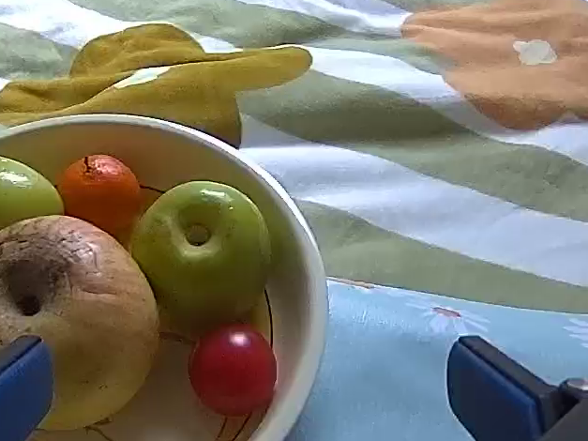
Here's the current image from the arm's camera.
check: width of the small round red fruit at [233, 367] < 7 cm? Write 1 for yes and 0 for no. 1
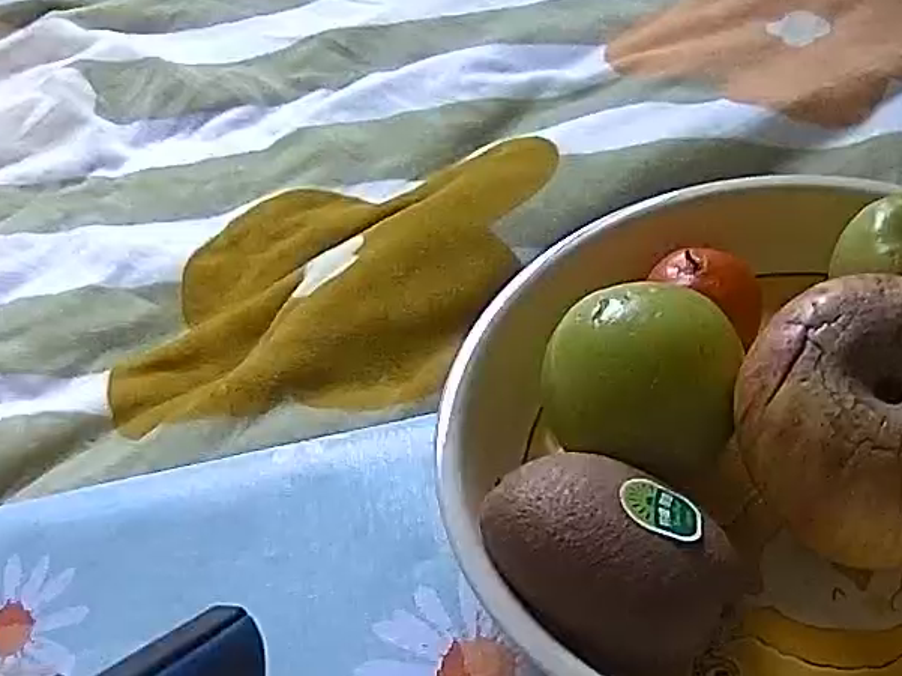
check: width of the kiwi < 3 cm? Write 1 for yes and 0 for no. 0
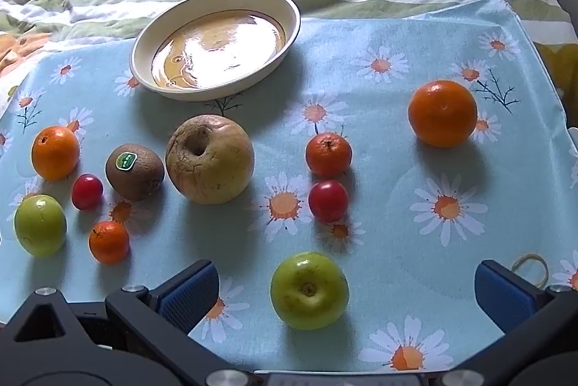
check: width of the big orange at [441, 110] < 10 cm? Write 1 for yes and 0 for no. 1
